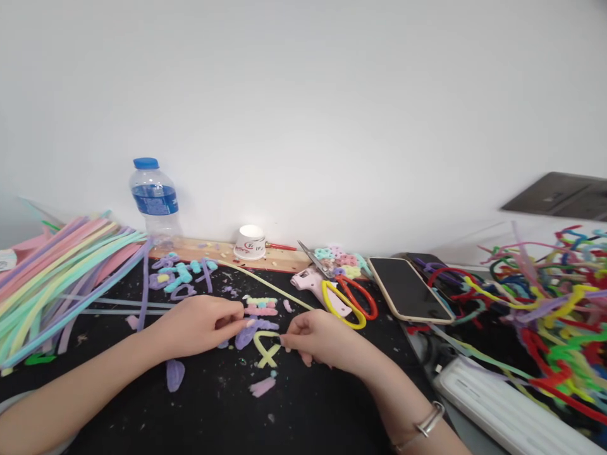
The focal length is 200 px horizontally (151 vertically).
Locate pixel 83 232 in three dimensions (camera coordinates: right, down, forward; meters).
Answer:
(-0.392, 0.011, 0.285)

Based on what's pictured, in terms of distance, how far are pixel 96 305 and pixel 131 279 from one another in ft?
0.197

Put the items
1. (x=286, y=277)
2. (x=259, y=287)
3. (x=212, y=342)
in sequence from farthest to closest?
(x=286, y=277)
(x=259, y=287)
(x=212, y=342)

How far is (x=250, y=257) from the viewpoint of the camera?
39.2 centimetres

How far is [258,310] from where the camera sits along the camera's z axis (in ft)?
0.943

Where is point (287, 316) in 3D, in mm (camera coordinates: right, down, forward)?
(-29, 183, 307)

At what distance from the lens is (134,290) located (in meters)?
0.271

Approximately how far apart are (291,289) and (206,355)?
17.3 cm

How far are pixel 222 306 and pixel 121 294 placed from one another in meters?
0.185

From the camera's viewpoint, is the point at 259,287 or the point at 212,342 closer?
the point at 212,342

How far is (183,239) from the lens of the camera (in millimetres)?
401

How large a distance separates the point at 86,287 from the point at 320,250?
0.422 m

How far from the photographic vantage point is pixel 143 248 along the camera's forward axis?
0.336 meters

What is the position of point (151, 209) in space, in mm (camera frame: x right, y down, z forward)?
(-244, -39, 278)

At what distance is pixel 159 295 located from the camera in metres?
0.275

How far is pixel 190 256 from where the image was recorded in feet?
1.205

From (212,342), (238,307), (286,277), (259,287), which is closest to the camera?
(212,342)

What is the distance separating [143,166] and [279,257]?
0.325 metres

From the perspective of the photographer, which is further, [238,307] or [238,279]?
[238,279]

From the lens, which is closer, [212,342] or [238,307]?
[212,342]

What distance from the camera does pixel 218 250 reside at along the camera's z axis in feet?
1.315

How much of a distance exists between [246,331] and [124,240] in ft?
1.046

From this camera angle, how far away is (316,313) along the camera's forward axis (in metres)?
0.271
